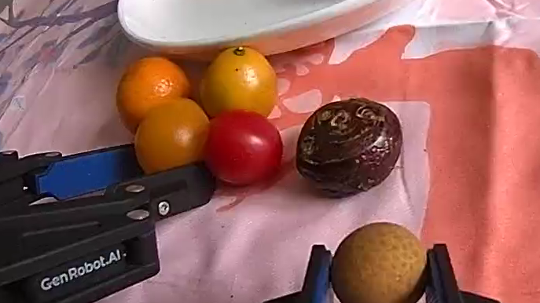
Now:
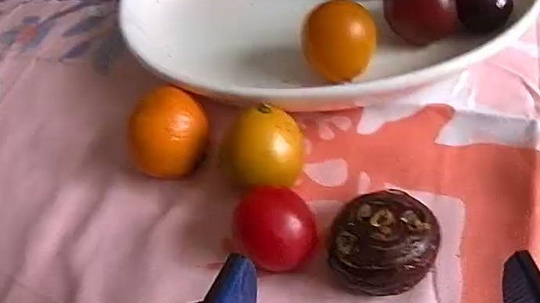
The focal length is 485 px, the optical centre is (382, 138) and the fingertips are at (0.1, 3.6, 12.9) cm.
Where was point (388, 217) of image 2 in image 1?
[345, 116]
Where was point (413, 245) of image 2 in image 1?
[370, 137]
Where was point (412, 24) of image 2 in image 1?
out of view
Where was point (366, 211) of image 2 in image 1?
[326, 116]
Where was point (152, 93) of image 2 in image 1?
[137, 63]
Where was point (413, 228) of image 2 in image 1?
[369, 122]
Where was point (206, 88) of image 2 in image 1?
[183, 45]
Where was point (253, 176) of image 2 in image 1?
[218, 104]
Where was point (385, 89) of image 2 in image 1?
[337, 12]
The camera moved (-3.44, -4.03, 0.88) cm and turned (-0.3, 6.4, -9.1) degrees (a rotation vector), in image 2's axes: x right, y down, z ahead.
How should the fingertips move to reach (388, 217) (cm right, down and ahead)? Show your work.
In image 1: (345, 116)
Lens distortion: small
With the camera's turn undone = (345, 116) rotated by (0.3, -6.4, 9.1) degrees = (294, 103)
Parallax in y = 103 − 217 = -114 px
Pixels from centre = 103 − 138 = -35 px
Depth = (focal length × move down − pixels from centre × move ahead) ÷ parallax = (485 × (-4.03) − (-35) × 0.88) ÷ (-114) = (-1954.55 − (-30.8)) ÷ (-114) = -1923.75 ÷ (-114) = 16.9 cm
Right of the camera = (x − centre x) × depth ÷ focal length = (388 − 382) × 16.9 ÷ 485 = 0.2 cm
Down from the camera = (y − centre y) × depth ÷ focal length = (217 − 138) × 16.9 ÷ 485 = 2.8 cm
From the fingertips = (right, down, depth) − fingertips = (0.2, 2.8, 16.9) − (0.1, 3.6, 12.9) = (0.1, -0.8, 4.0) cm
Would closing now pinch that exact spot? no
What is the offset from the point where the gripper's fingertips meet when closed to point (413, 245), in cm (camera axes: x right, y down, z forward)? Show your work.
In image 1: (370, 137)
Lens distortion: small
With the camera's turn undone = (370, 137) rotated by (0.3, -6.4, 9.1) degrees = (316, 128)
Parallax in y = 128 − 245 = -117 px
Pixels from centre = 128 − 138 = -10 px
Depth = (focal length × move down − pixels from centre × move ahead) ÷ parallax = (485 × (-4.03) − (-10) × 0.88) ÷ (-117) = (-1954.55 − (-8.8)) ÷ (-117) = -1945.75 ÷ (-117) = 16.6 cm
Right of the camera = (x − centre x) × depth ÷ focal length = (413 − 382) × 16.6 ÷ 485 = 1.1 cm
Down from the camera = (y − centre y) × depth ÷ focal length = (245 − 138) × 16.6 ÷ 485 = 3.7 cm
From the fingertips = (right, down, depth) − fingertips = (1.1, 3.7, 16.6) − (0.1, 3.6, 12.9) = (1.0, 0.1, 3.7) cm
Would closing now pinch that exact spot? no
